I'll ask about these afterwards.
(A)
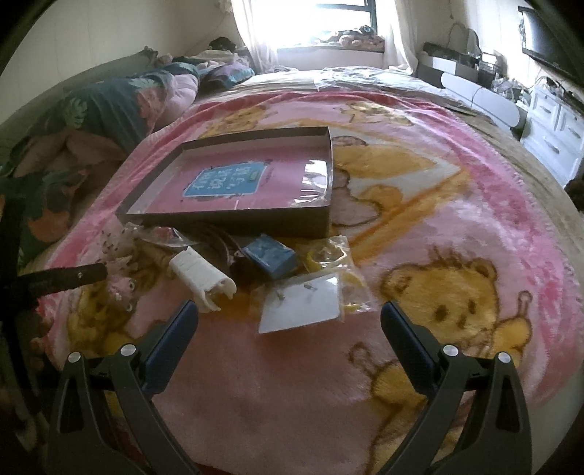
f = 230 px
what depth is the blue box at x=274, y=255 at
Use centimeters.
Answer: 18.7
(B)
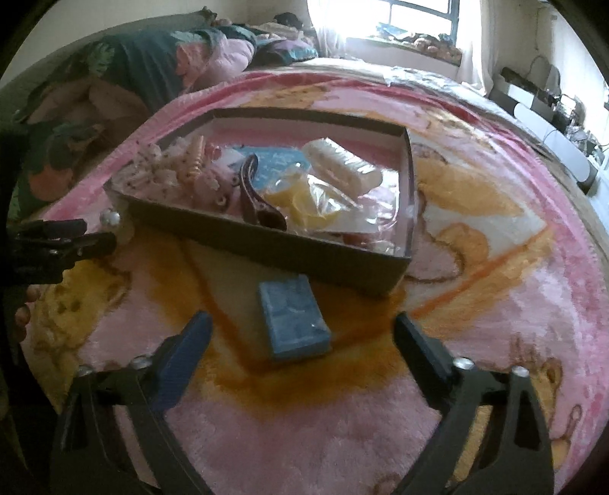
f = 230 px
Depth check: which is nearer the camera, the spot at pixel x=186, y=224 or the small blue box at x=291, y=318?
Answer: small blue box at x=291, y=318
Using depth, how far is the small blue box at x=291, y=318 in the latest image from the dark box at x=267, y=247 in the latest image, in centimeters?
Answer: 5.2
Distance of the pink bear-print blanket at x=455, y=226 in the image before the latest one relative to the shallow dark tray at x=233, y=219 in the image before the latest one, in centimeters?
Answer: 25.7
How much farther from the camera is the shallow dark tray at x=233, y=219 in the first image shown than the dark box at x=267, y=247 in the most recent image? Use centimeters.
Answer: 7.8
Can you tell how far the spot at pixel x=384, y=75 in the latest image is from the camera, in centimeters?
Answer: 75.5
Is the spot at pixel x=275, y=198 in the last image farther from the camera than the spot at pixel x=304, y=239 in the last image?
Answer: Yes
